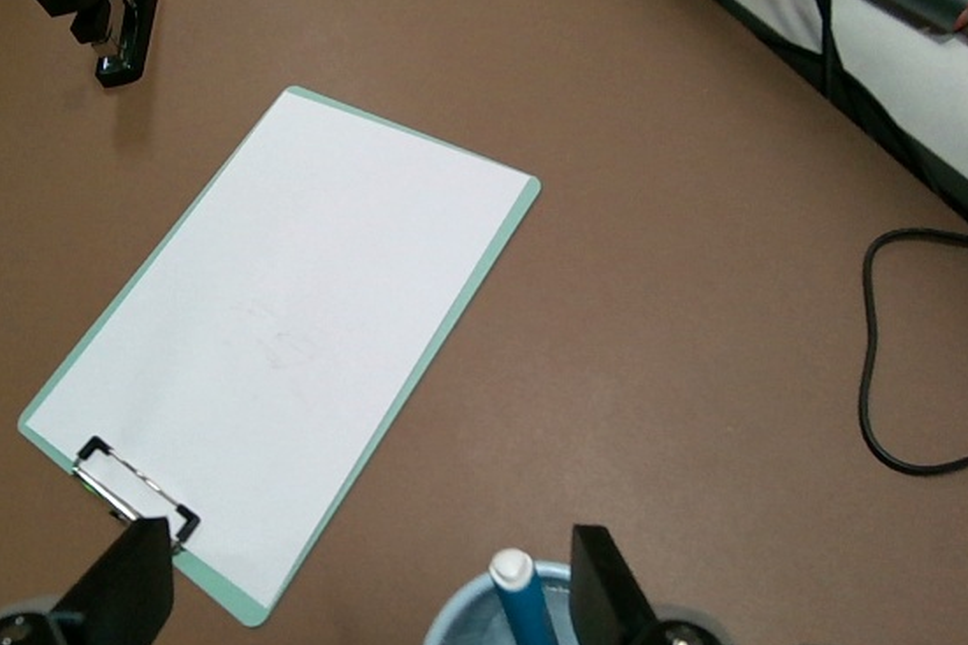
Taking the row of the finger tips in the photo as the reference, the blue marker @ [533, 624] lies below it.
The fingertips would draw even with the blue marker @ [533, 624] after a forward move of 2.6 inches.
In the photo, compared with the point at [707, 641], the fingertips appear higher.
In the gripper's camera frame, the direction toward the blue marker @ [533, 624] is down.
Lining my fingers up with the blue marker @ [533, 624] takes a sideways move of 2.0 inches right.
